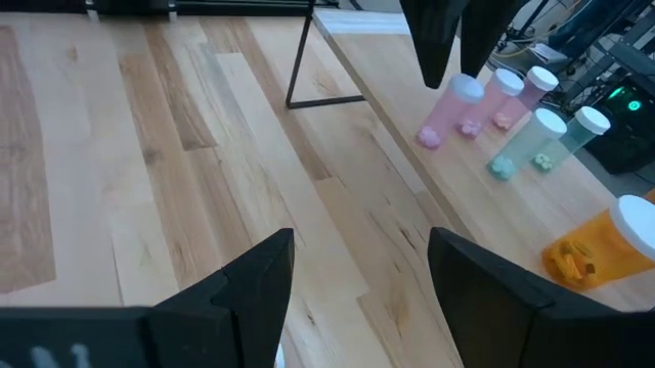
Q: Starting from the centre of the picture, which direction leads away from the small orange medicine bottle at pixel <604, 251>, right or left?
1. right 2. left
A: 2.
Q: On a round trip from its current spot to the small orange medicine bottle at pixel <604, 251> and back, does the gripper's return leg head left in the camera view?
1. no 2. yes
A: 2.
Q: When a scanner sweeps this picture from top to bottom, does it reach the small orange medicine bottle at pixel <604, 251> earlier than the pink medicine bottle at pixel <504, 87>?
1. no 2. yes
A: 1.
